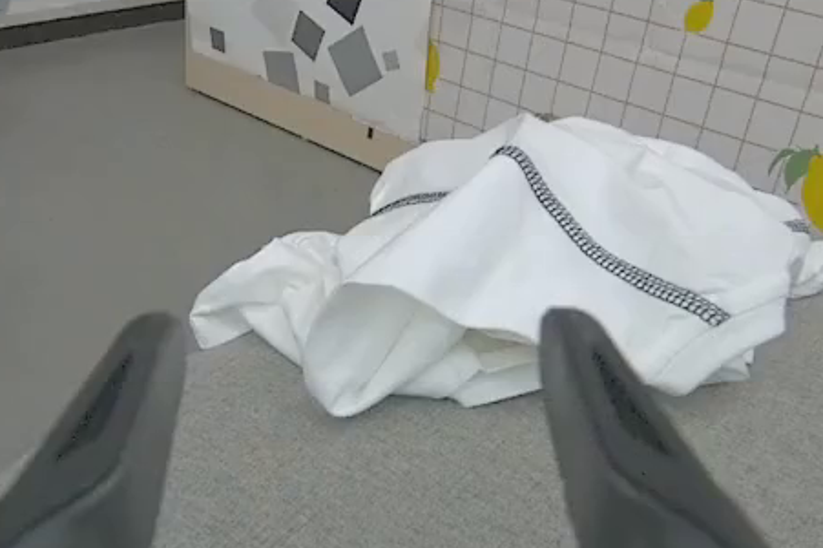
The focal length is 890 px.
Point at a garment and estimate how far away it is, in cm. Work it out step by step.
Pixel: (541, 214)
Edges: (507, 122), (525, 392)
Size in the image = √((525 − 507)² + (392 − 122)²) = 271 px
Actual size ≈ 11.6 cm
Depth = focal length × actual size / size in the image = 890 × 11.6 / 271 = 38.1 cm
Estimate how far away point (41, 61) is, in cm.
190.6
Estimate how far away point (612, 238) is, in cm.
36.5
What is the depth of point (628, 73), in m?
1.10
